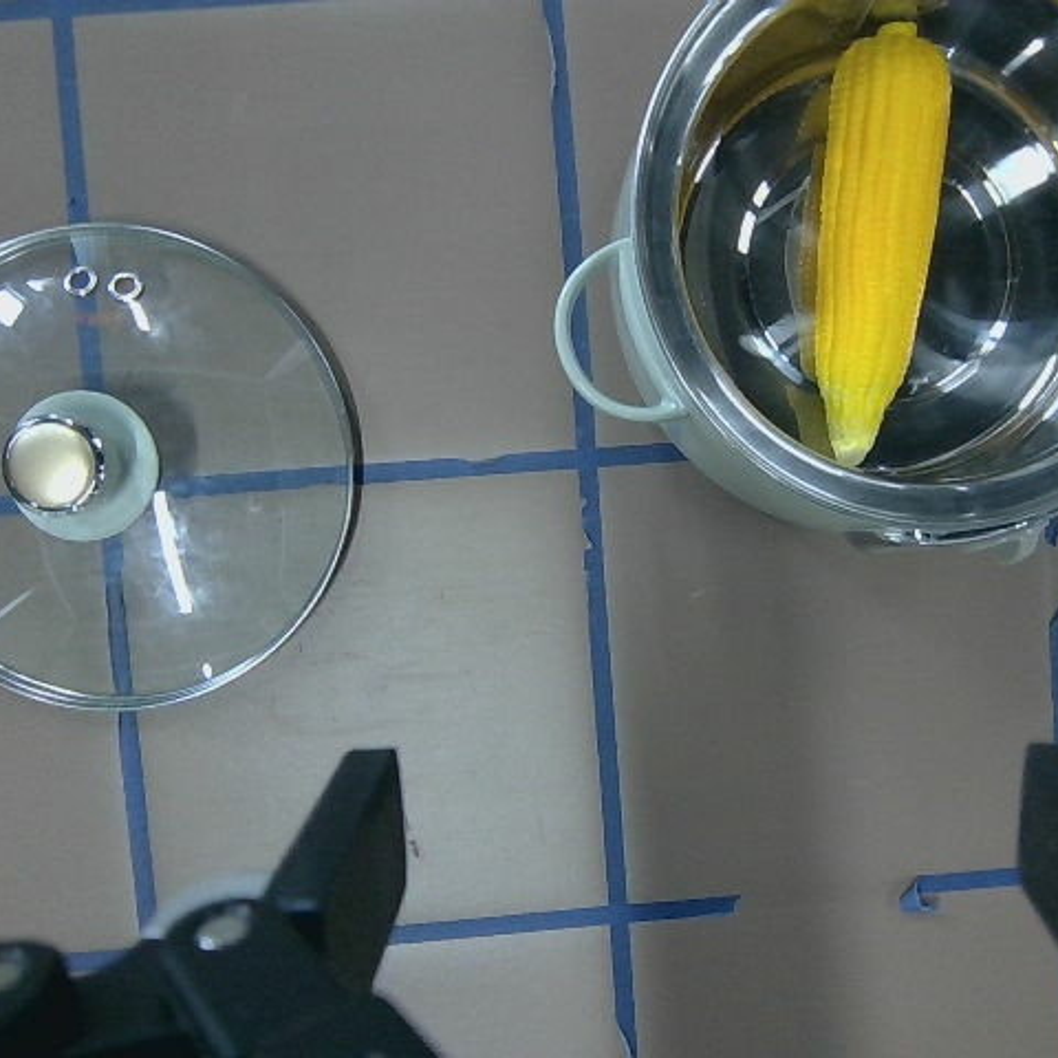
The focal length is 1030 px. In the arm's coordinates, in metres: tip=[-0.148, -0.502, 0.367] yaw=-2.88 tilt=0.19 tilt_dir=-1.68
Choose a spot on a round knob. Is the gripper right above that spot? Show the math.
Round knob: at (51, 452)
Going straight down, the gripper lands at: (624, 583)
Error right in the image ≈ -0.249 m
Error up in the image ≈ 0.065 m
Image right, in the arm's axes = (cos(yaw), sin(yaw)) = (cos(-2.88), sin(-2.88)) = (-0.966, -0.259)
Image up, in the arm's axes = (-sin(yaw), cos(yaw)) = (0.259, -0.966)
Move = error right · image right + error up · image up = -0.249 · (-0.966, -0.259) + 0.065 · (0.259, -0.966) = (0.257, 0.002) m
Target = tip + move = (-0.148, -0.502) + (0.257, 0.002) = (0.109, -0.500) m
Length of the move = √(0.257² + 0.002²) = 0.257 m
Lined up (within 0.02 m)? 0.257 ≥ 0.02, so no
